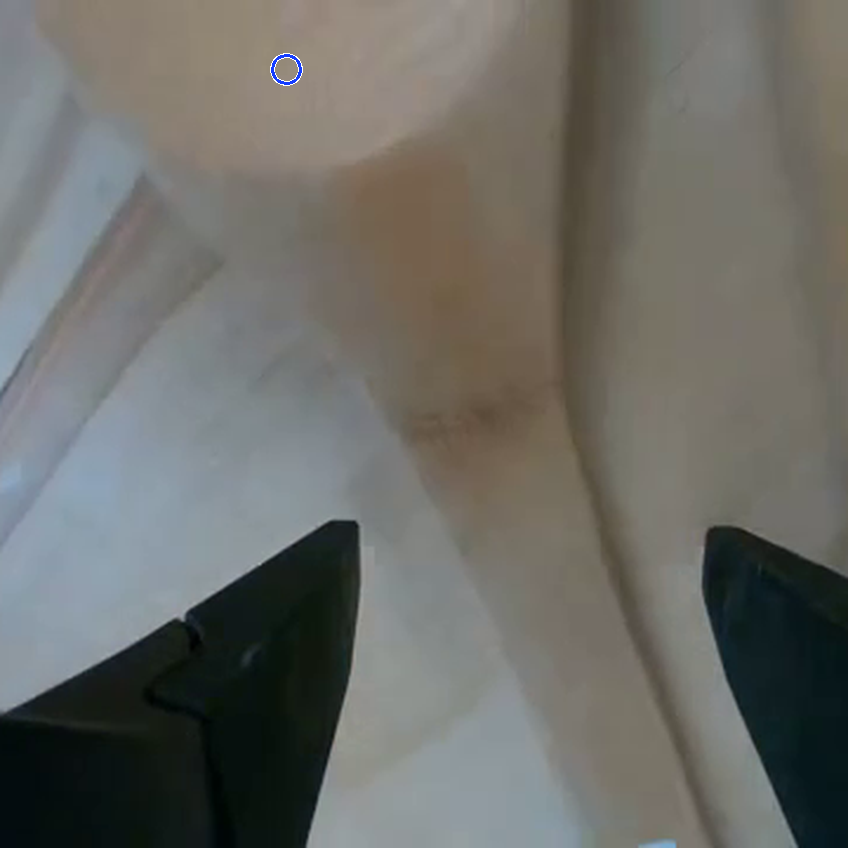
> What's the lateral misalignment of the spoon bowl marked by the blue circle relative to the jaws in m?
Left: 0.029 m
